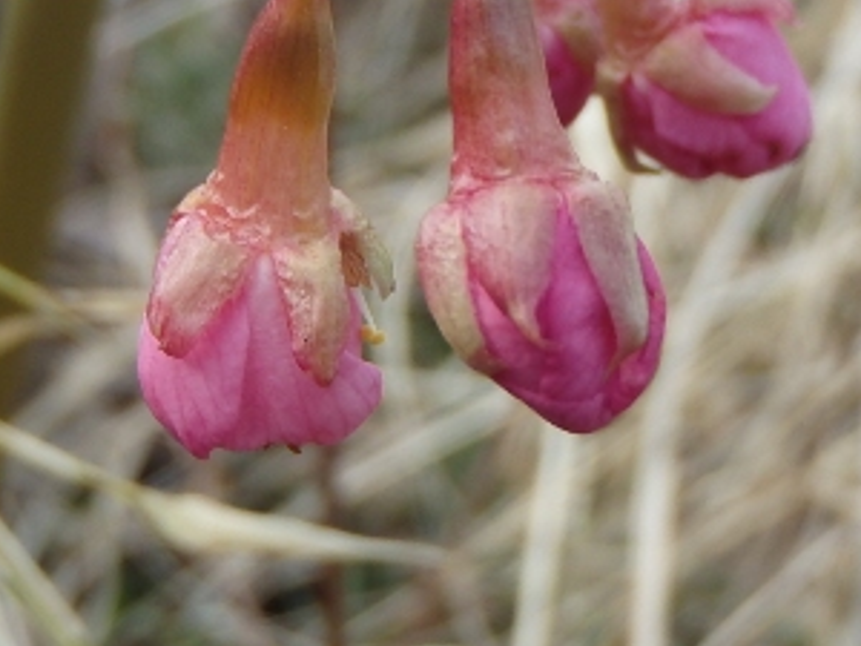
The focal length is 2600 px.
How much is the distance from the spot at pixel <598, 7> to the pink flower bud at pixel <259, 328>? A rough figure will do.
3 cm.
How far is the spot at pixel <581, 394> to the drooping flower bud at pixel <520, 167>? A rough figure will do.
1 cm.
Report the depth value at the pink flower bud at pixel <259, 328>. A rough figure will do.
11 cm.
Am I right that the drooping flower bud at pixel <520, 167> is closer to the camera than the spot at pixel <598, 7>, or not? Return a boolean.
True
